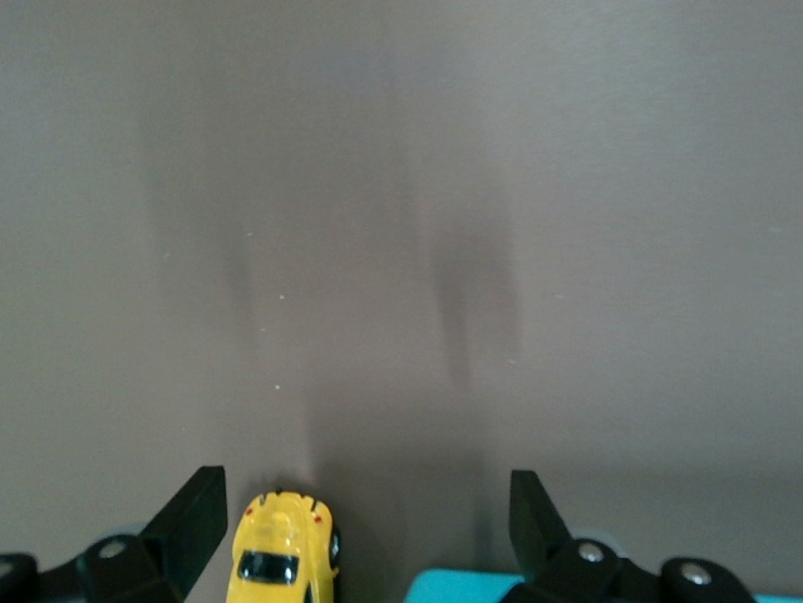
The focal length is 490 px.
How far must the end effector travel sideways and vertically to aim directly at the yellow beetle car near (285, 552)? -> 3.9 centimeters left / 4.9 centimeters down
Teleop check — nudging the hand 2 centimeters forward, would it still be short of the yellow beetle car near (285, 552)? -> Yep
